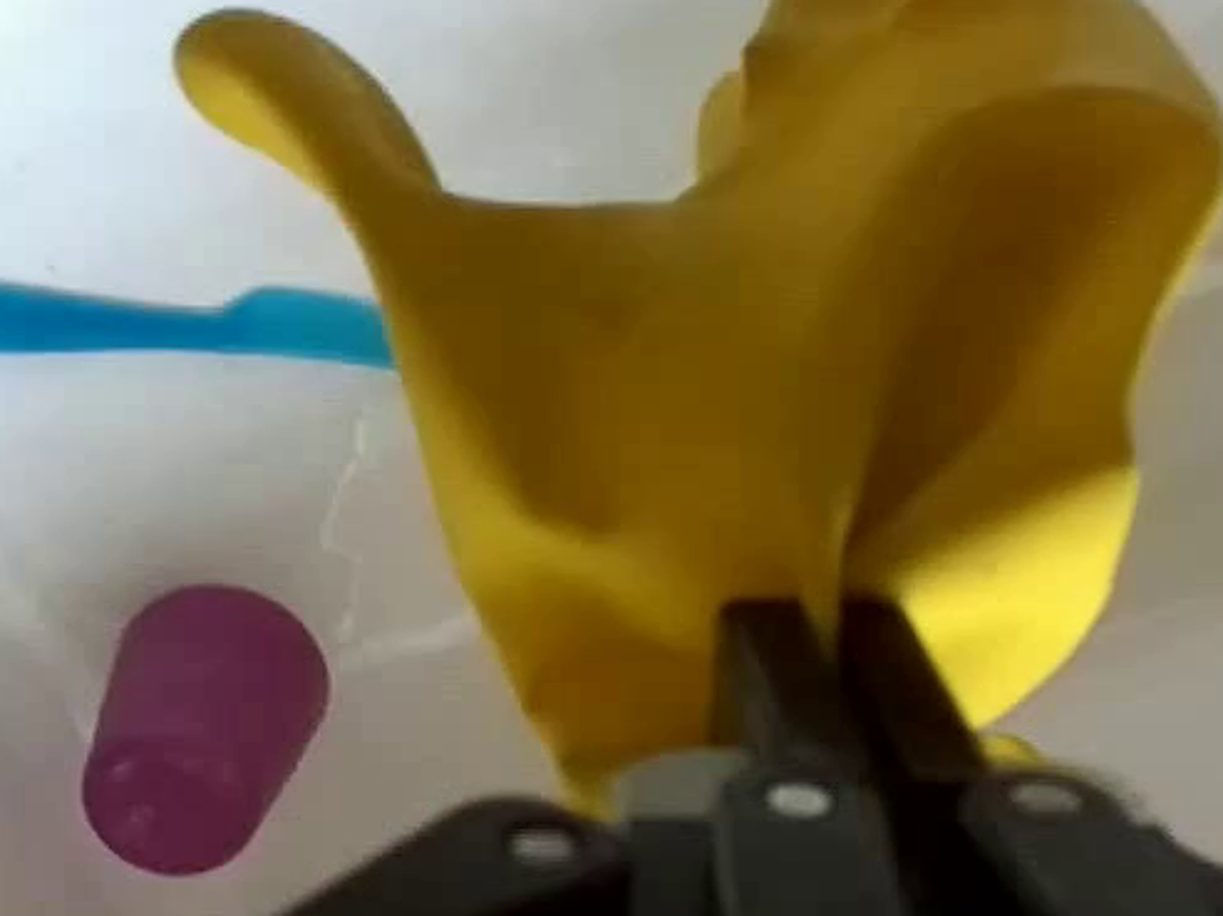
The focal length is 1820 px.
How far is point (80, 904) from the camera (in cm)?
65.9
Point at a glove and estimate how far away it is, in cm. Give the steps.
Pixel: (698, 378)
Endpoints: (412, 414), (1215, 217)
Span in the image = √((1215 - 412)² + (414 - 217)²) = 827 px
True span ≈ 8.0 cm
Depth = focal length × true span / span in the image = 1820 × 8.0 / 827 = 17.6 cm
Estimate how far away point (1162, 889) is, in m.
0.116
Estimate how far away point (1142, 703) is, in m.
0.626
